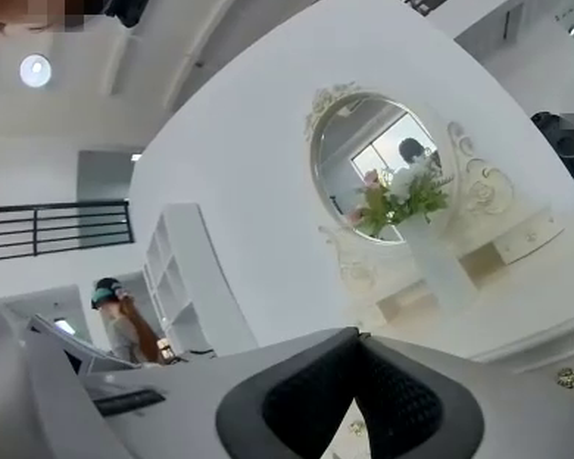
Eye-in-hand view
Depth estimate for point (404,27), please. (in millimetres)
about 537mm
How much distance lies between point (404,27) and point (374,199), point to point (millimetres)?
about 702mm
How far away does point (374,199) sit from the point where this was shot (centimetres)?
about 45.8cm
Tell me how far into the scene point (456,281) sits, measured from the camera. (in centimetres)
about 36.6cm
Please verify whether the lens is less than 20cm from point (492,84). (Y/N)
N
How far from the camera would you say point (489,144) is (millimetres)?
about 419mm
